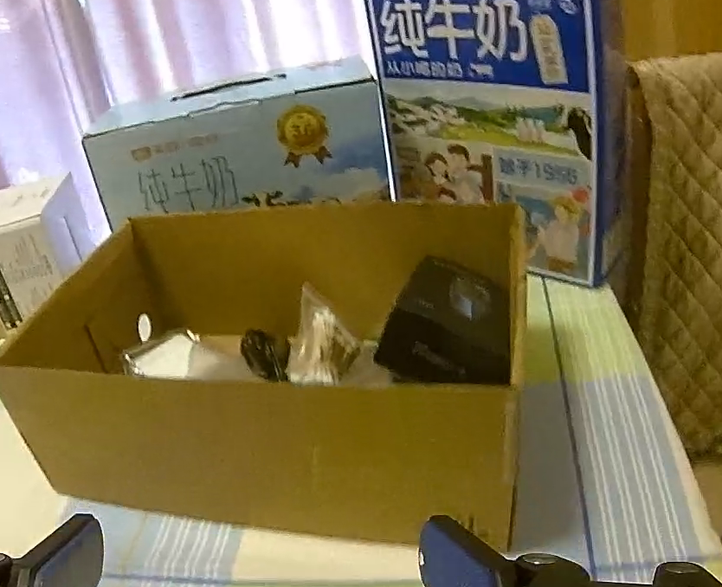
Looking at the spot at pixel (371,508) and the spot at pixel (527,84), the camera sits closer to the spot at pixel (371,508).
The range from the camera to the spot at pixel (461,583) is 4.0 inches.
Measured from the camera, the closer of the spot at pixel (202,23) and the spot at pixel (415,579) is the spot at pixel (415,579).
